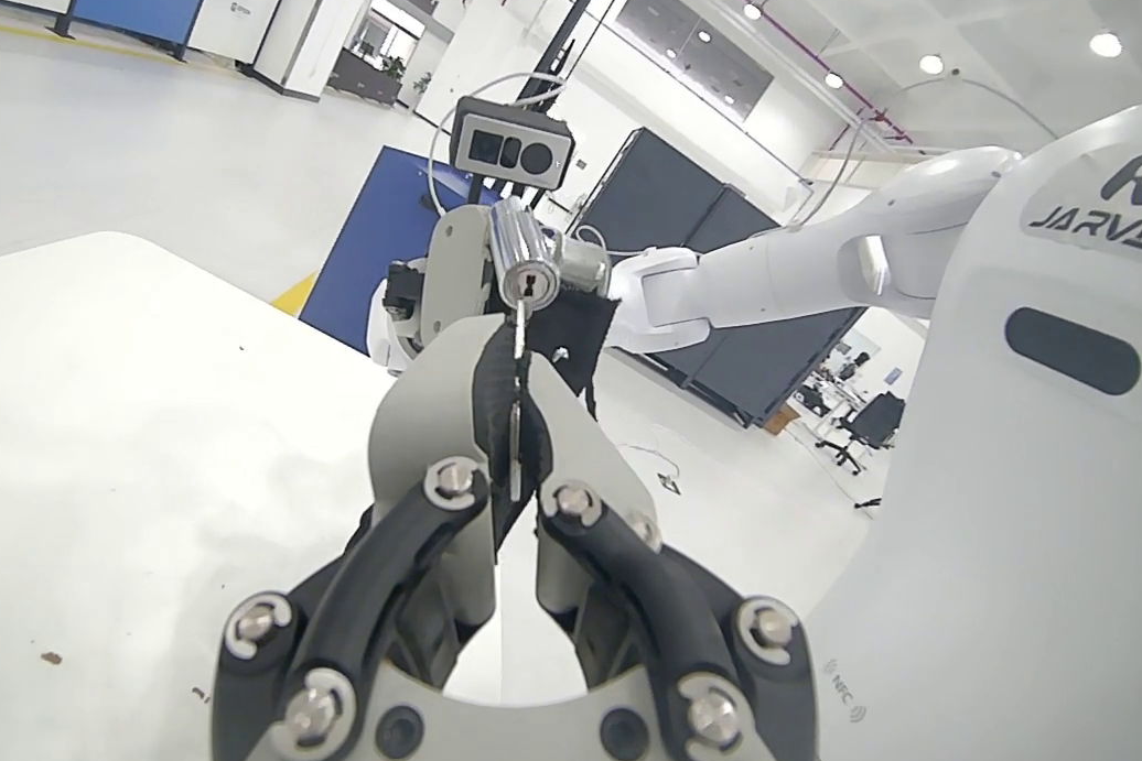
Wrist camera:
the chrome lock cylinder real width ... 0.018 m.
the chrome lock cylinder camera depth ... 0.166 m.
